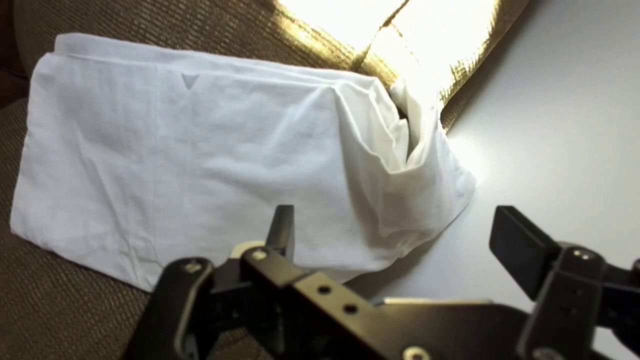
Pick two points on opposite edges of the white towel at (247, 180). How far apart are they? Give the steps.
Actual size ≈ 40.2 cm
Edges: (22, 150), (463, 210)
Size in the image = √((463 - 22)² + (210 - 150)²) = 445 px
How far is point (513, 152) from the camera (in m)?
0.361
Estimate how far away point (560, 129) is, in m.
0.334
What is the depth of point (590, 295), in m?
0.089
